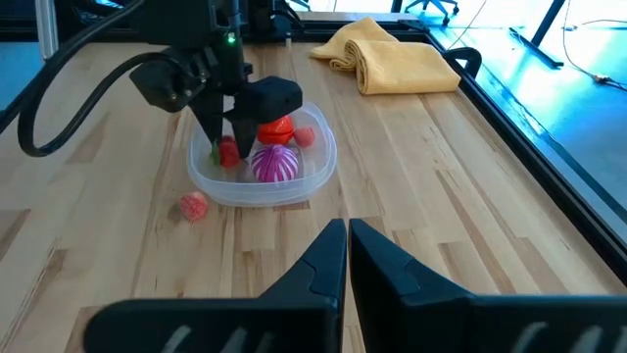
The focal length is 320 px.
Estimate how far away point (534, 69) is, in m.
2.82
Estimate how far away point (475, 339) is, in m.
0.04
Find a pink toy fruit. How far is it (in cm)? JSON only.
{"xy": [193, 207], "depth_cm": 35.0}
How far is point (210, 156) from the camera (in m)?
0.41
